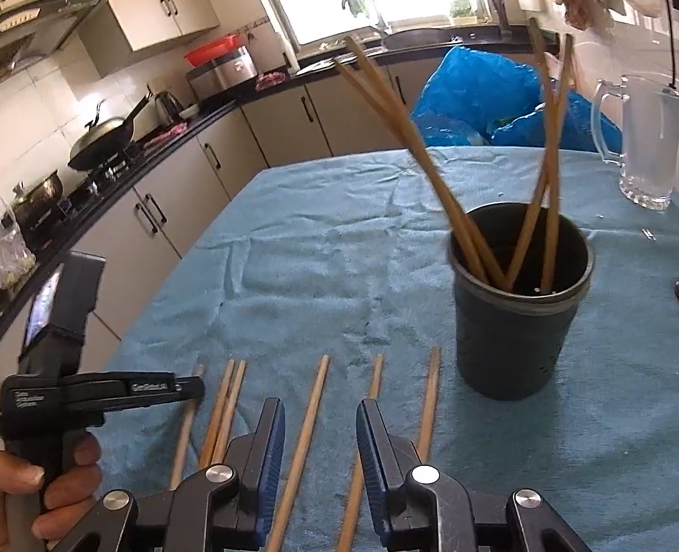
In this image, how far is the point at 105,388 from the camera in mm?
147

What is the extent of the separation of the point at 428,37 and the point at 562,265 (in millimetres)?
1468

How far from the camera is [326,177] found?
51.6 centimetres

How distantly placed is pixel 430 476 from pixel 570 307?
0.362 feet

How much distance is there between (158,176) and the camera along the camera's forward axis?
107.4 cm

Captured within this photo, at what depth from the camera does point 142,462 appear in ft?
0.74

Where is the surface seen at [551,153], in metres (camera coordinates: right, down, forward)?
(0.117, -0.071, 0.156)

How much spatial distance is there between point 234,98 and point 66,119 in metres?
0.83

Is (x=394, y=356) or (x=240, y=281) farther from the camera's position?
(x=240, y=281)

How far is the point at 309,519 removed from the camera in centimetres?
17.1

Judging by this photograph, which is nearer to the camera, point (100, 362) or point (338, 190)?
point (338, 190)

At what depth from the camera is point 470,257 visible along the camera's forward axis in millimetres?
173

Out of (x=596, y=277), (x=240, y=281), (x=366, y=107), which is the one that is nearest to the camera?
(x=596, y=277)

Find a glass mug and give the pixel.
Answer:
(647,145)

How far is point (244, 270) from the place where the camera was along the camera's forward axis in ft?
1.28

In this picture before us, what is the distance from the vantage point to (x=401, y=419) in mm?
209

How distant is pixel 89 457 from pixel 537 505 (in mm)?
220

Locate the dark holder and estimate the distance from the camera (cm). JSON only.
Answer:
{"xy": [519, 313], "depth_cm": 14.0}

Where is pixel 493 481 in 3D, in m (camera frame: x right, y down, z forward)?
(0.093, 0.116, 0.160)
